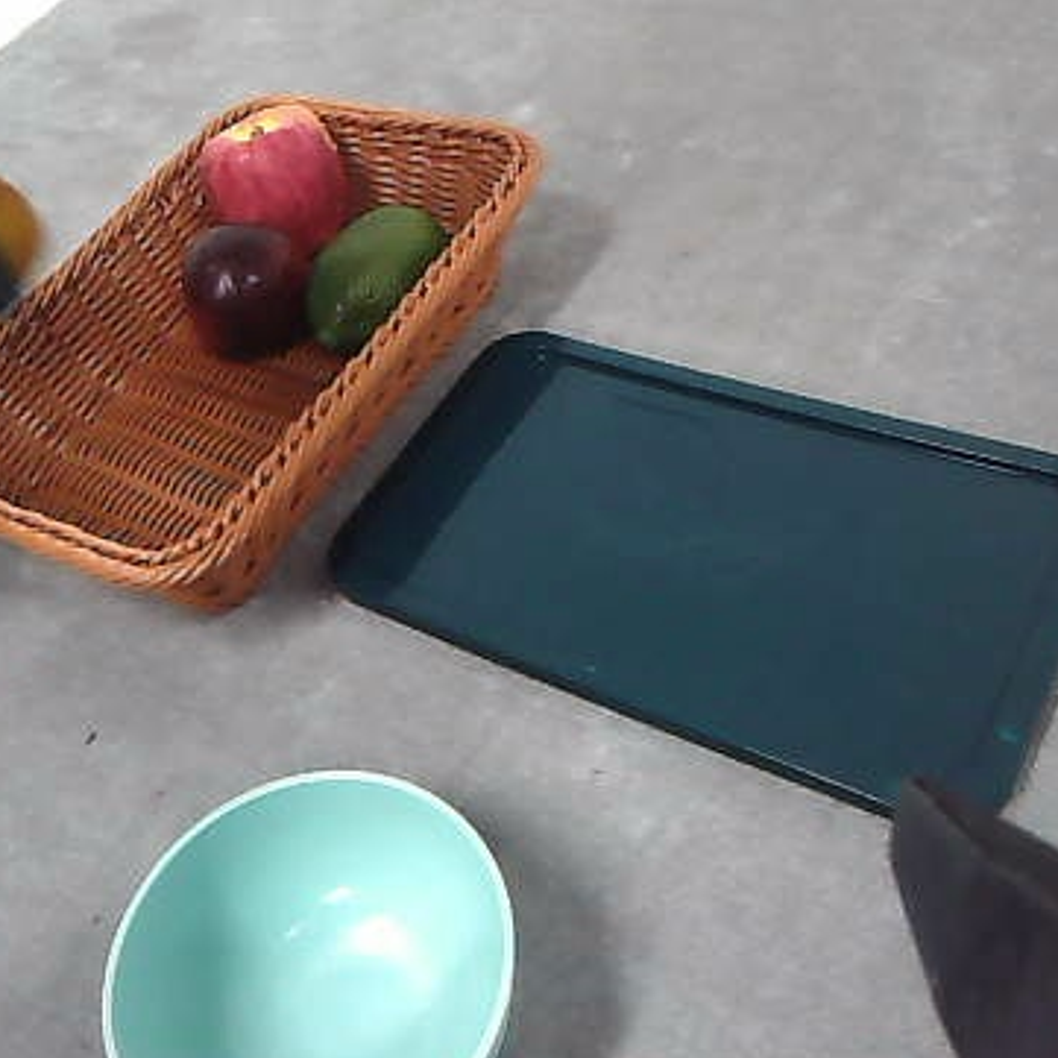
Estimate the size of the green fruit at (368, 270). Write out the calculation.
Physical size ≈ 7.3 cm
Opposite edges: (311, 328), (425, 214)
Size in pixels = √((425 − 311)² + (328 − 214)²) = 161 px
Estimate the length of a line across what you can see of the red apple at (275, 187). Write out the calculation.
Physical size ≈ 6.5 cm
Opposite edges: (217, 217), (338, 156)
Size in pixels = √((338 − 217)² + (217 − 156)²) = 136 px
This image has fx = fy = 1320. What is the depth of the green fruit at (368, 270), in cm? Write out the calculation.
Distance = focal length × physical size ÷ size in pixels = 1320 × 7.3 ÷ 161 = 59.9 cm
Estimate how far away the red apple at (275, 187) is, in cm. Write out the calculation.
Distance = focal length × physical size ÷ size in pixels = 1320 × 6.5 ÷ 136 = 63.1 cm
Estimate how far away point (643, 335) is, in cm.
59.9
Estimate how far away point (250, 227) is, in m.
0.602
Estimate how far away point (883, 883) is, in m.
0.409
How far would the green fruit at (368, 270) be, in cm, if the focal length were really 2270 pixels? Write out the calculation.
Distance = focal length × physical size ÷ size in pixels = 2270 × 7.3 ÷ 161 = 102.9 cm
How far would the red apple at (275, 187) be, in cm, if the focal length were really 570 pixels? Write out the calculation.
Distance = focal length × physical size ÷ size in pixels = 570 × 6.5 ÷ 136 = 27.2 cm
